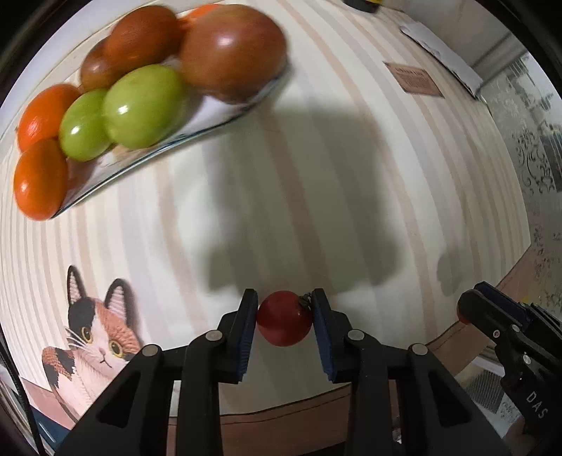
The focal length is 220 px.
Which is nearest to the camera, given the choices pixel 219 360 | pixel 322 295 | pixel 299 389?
pixel 219 360

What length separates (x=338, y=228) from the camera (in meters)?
0.14

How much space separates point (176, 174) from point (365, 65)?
203 millimetres

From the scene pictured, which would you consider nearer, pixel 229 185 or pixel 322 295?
pixel 322 295

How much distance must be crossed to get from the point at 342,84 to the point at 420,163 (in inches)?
3.78

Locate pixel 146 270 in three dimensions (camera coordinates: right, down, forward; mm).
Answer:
(-94, 22, 127)

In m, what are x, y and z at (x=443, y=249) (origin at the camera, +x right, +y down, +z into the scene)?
(0.134, 0.009, 0.144)

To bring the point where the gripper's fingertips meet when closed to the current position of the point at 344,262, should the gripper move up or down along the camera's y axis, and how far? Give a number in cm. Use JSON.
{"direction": "up", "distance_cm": 1.9}

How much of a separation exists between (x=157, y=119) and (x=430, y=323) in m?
0.24

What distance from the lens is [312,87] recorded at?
145 mm

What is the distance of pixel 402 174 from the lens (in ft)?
0.47

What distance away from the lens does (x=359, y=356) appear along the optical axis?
0.211 feet

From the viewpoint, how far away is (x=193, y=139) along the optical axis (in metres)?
0.14

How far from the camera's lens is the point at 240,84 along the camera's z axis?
0.10m

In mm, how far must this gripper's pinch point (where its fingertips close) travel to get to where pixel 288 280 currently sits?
10

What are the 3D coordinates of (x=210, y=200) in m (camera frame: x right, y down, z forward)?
(-0.047, -0.024, 0.133)

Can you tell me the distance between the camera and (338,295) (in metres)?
0.14

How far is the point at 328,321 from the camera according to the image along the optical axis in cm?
8.5

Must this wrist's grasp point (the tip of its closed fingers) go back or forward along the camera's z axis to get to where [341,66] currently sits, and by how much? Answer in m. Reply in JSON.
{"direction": "forward", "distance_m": 0.019}

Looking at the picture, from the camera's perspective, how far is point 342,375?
0.06 meters

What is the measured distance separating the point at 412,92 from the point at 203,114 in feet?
0.66

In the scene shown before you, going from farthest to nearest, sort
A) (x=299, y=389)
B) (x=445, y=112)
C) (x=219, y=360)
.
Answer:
1. (x=445, y=112)
2. (x=299, y=389)
3. (x=219, y=360)

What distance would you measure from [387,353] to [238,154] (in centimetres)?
14.2

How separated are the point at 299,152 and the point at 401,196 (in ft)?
0.27

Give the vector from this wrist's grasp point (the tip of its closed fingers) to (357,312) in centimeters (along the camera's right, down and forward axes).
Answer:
(5.1, 1.6, 0.5)

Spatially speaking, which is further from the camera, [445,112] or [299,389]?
[445,112]
